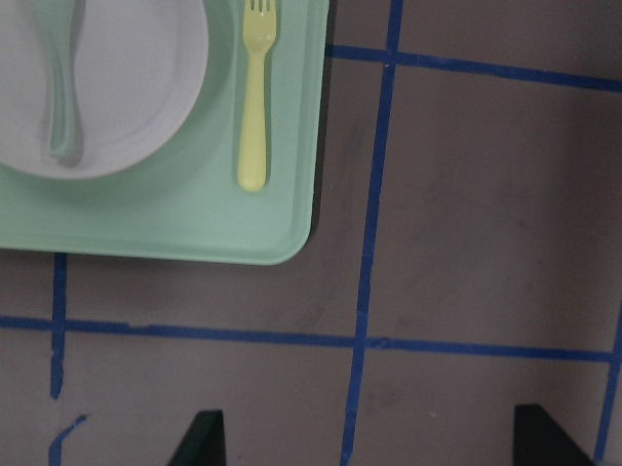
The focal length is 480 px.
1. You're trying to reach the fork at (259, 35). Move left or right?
left
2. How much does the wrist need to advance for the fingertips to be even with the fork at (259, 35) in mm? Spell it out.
two hundred twenty-three millimetres
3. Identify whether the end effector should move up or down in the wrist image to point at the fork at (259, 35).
up
